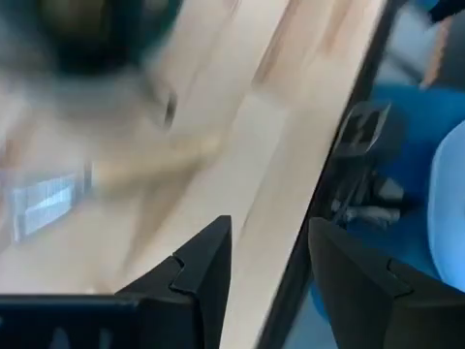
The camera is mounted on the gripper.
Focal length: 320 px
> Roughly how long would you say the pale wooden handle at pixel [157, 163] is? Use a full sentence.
At full length, the pale wooden handle at pixel [157, 163] measures close to 0.100 m.
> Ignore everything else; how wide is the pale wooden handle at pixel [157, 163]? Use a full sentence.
Width-wise, the pale wooden handle at pixel [157, 163] comes in at 0.024 m.
